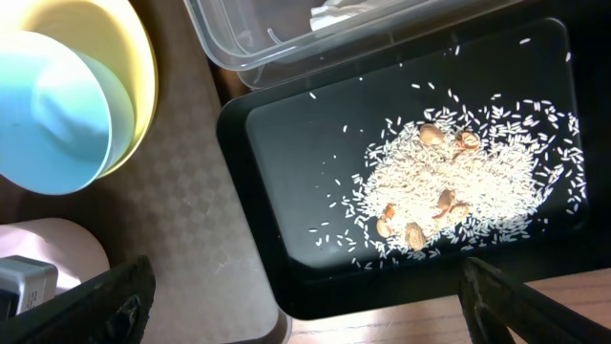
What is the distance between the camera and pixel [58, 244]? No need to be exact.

26 cm

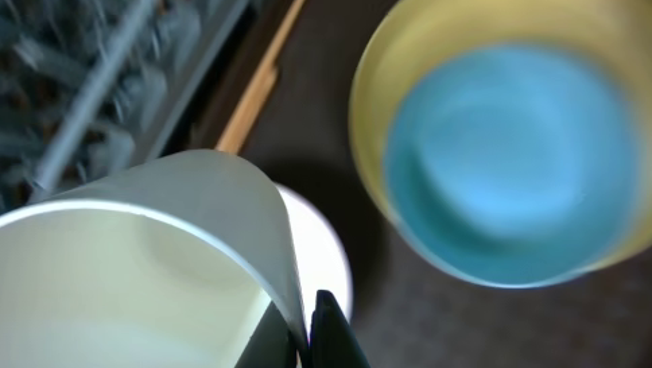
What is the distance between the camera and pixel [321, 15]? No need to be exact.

29 cm

